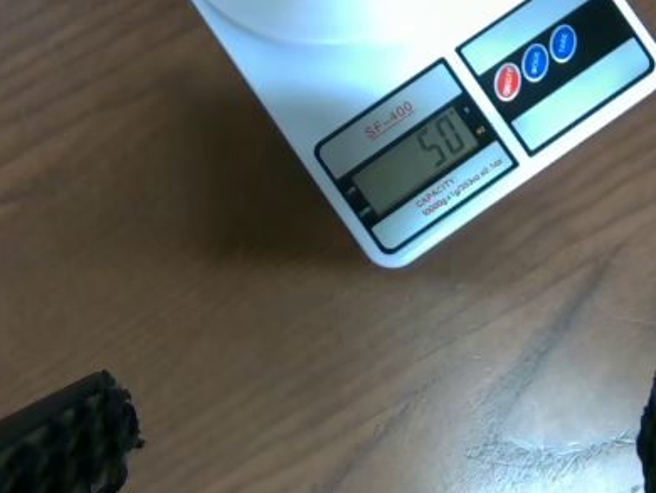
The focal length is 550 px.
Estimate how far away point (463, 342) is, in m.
0.235
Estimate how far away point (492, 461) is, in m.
0.229
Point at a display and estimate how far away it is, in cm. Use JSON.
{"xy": [441, 142], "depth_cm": 22.8}
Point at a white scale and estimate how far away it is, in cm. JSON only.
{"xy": [438, 71], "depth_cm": 22.8}
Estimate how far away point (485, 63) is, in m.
0.229
